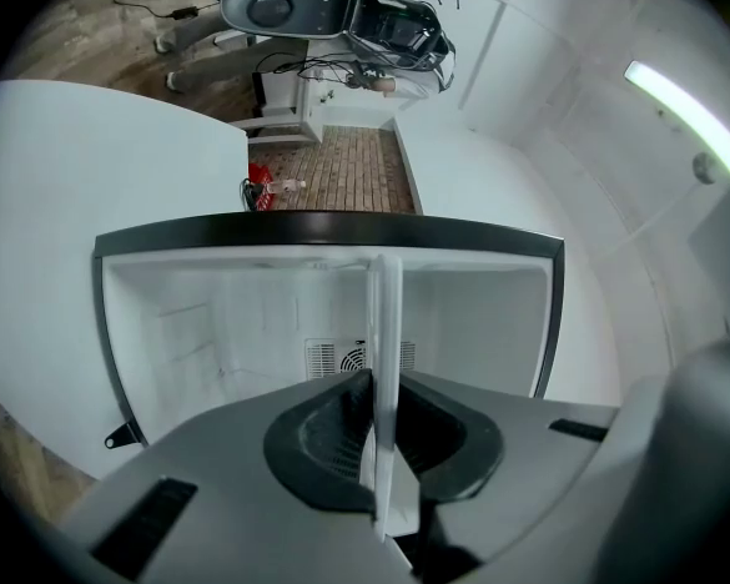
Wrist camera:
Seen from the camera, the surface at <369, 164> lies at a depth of 1263 mm.
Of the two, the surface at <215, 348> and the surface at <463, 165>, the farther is the surface at <463, 165>.
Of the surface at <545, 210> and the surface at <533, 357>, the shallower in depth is the surface at <533, 357>.
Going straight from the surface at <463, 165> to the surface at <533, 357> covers 1618 mm.
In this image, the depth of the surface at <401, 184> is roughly 1205 mm.
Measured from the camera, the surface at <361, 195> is 1125 mm away.
